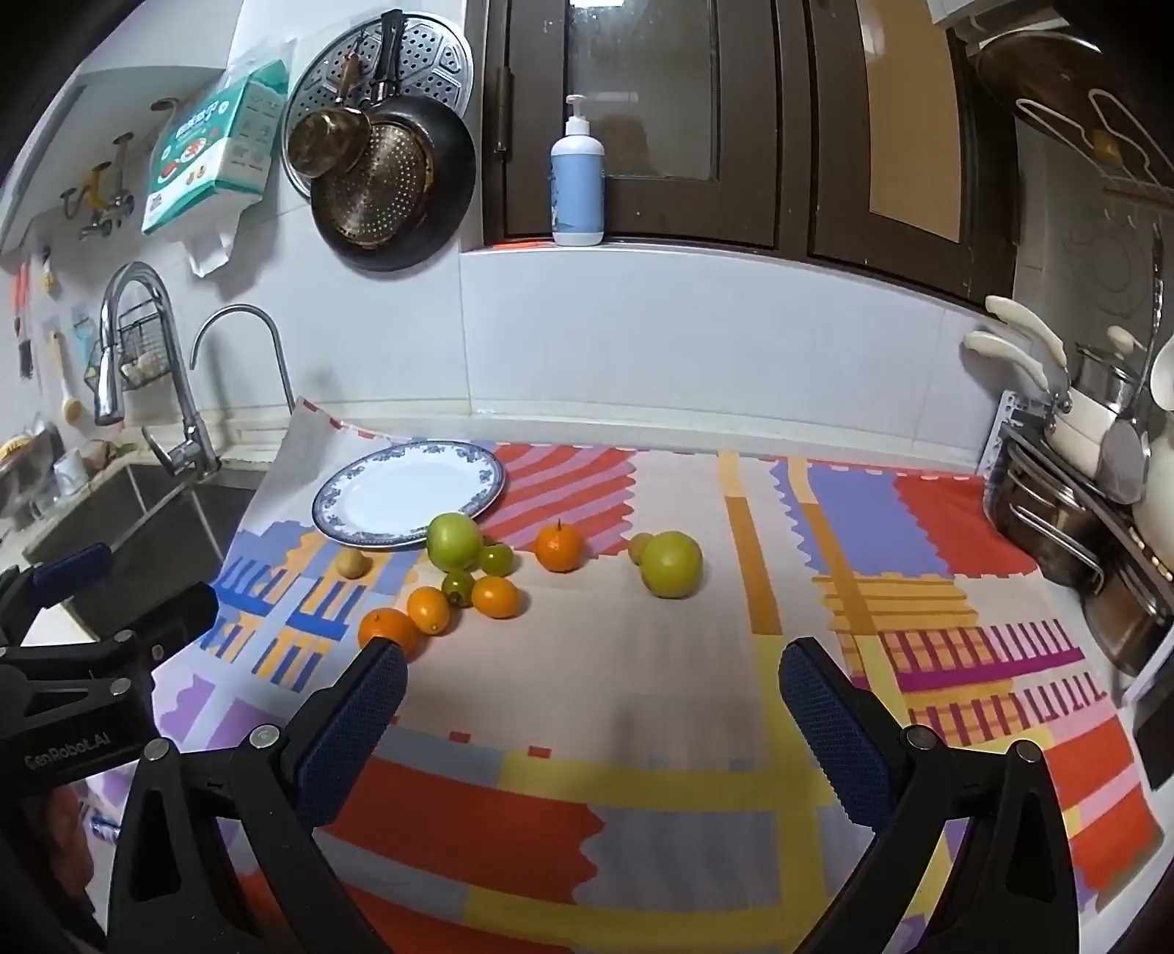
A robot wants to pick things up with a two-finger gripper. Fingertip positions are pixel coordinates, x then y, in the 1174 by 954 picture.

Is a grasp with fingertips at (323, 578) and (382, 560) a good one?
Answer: Yes

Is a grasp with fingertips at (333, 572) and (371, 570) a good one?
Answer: Yes

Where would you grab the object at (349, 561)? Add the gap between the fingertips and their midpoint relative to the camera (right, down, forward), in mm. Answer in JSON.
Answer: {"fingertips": [[329, 561], [379, 577]], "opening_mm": 65, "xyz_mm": [-212, 56, 357]}

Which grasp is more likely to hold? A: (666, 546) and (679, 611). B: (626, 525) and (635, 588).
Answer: A

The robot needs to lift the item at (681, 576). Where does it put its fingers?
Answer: [[630, 577], [708, 579]]

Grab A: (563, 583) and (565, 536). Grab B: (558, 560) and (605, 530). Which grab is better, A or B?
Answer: A

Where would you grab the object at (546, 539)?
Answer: [[517, 564], [599, 547]]

